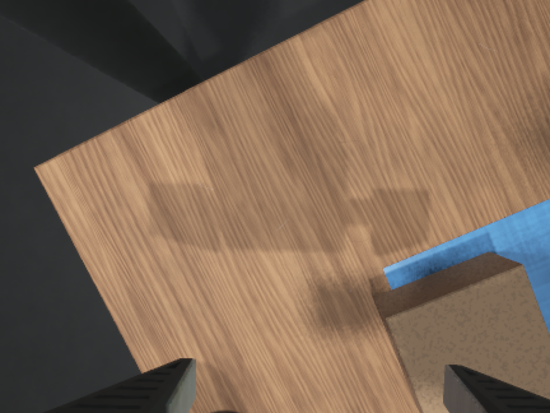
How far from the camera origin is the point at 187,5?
86.9cm

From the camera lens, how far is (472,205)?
0.775ft

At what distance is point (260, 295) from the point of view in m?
0.25

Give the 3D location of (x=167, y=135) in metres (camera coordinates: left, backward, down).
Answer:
(0.067, -0.247, -0.045)

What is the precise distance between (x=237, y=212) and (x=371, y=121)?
102 millimetres

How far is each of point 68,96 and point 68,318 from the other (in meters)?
0.52

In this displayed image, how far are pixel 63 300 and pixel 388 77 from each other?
95.0 cm

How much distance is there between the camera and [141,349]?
10.13 inches

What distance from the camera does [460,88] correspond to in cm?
23.2

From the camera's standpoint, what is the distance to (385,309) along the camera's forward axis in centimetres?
21.7

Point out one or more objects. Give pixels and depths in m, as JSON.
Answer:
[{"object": "box", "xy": [471, 332], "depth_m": 0.201}]

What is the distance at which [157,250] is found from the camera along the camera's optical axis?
9.93 inches

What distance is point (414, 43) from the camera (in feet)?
0.76

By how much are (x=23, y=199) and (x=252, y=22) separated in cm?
66.5

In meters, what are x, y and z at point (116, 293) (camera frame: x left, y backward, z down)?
(0.103, -0.256, 0.057)
